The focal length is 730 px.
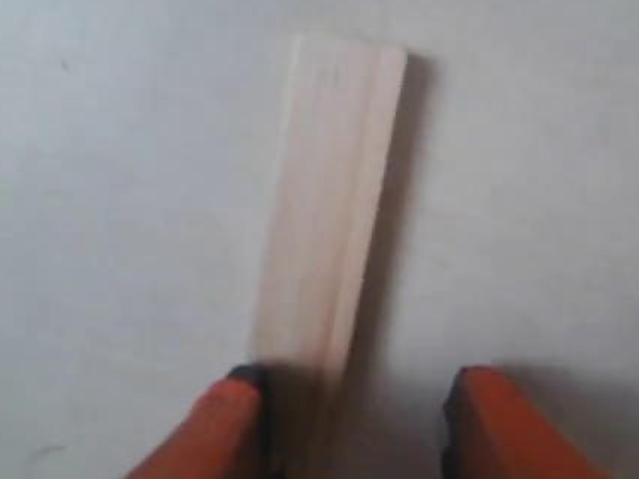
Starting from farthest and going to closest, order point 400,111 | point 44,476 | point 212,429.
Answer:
1. point 44,476
2. point 400,111
3. point 212,429

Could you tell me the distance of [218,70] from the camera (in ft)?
0.402

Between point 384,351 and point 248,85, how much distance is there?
0.050 meters

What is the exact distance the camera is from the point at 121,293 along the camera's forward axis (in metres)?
0.133

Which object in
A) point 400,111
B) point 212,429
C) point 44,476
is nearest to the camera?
point 212,429

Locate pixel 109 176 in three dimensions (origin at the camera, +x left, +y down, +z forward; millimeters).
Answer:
(36, -11, 129)

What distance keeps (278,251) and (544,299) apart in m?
0.045

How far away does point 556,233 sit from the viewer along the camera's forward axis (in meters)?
0.118

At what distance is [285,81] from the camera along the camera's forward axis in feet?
0.396

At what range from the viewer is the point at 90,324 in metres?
0.135

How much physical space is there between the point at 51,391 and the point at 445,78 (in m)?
0.090

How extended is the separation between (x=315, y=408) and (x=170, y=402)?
0.089ft

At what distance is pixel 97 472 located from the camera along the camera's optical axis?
14.0 cm

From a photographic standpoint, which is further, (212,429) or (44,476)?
(44,476)

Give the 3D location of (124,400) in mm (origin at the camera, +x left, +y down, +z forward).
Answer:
(35, 29, 136)

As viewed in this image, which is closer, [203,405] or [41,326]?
[203,405]

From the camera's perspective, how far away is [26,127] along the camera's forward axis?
0.130 m

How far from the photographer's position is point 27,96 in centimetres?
12.9

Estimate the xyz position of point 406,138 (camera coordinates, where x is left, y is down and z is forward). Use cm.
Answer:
(-1.4, -1.7, 11.9)

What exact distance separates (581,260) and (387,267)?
32mm

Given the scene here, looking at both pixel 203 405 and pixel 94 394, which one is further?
pixel 94 394

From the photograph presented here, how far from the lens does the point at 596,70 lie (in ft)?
0.369
